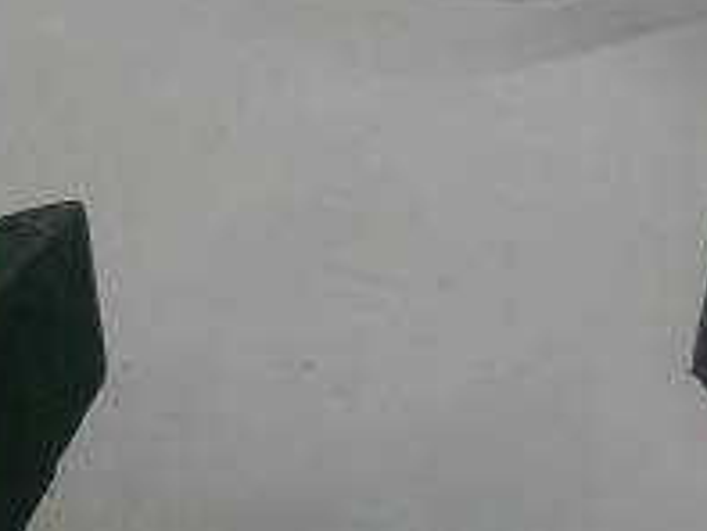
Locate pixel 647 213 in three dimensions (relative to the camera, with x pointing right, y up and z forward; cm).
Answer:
(9.2, 1.6, 24.1)

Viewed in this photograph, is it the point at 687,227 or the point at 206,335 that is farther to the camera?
the point at 687,227

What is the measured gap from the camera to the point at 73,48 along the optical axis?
24.7cm

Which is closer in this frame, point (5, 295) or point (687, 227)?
point (5, 295)

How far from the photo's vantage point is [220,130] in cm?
23.1

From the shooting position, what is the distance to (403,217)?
0.219 meters

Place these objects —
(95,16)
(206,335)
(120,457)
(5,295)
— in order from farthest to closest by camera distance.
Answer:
(95,16), (206,335), (120,457), (5,295)

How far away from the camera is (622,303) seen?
211 millimetres

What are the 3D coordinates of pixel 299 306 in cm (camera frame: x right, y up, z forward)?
(-1.3, -1.0, 19.0)

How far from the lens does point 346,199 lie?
0.721 ft

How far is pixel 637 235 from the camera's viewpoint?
0.233 metres

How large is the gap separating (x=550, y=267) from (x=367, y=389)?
0.071m

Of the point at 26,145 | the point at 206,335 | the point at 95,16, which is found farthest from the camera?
the point at 95,16

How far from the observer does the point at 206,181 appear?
0.215m

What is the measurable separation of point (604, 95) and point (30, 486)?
254 millimetres

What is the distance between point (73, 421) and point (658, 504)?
0.130 meters

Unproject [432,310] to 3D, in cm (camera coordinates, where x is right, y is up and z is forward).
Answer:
(2.0, -1.1, 19.6)

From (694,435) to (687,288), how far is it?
0.170ft

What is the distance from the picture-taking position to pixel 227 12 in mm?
278

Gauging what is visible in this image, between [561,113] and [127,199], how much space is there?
152mm

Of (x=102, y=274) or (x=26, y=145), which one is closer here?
(x=102, y=274)

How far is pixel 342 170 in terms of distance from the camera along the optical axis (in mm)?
228

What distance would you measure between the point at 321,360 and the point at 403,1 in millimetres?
181
